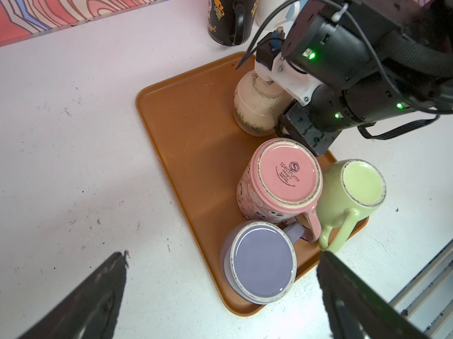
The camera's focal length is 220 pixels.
Input: Looking down from my wrist, is the green mug at (353, 193) off to my left?
Output: No
Input: How far must the jaws travel forward to reach the level of the green mug at (353, 193) (centimeters)? Spell it out.
Output: Fourteen centimetres
